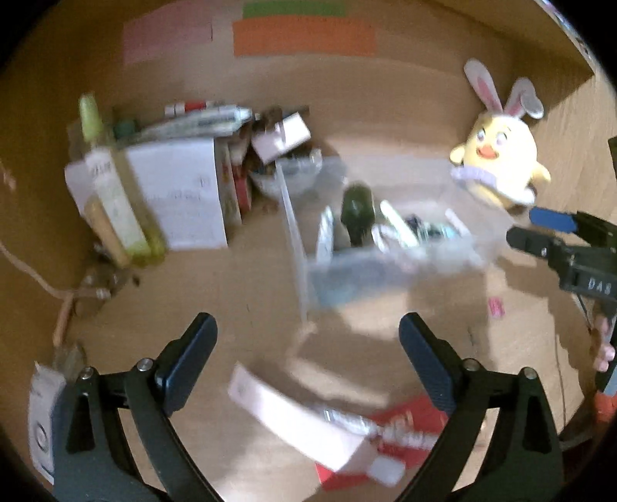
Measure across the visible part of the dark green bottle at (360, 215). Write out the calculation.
Actual size ~ 3.9 cm
Opposite edges: (341, 215), (375, 215)
Size in pixels = 375 - 341 = 34 px
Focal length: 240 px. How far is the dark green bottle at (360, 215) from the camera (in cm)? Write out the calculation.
Distance = focal length * actual size / size in pixels = 240 * 3.9 / 34 = 27.5 cm
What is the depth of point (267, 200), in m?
0.34
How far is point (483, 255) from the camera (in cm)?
21.7
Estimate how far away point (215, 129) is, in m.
0.21
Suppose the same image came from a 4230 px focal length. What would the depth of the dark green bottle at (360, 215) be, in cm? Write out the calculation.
Distance = focal length * actual size / size in pixels = 4230 * 3.9 / 34 = 485.2 cm
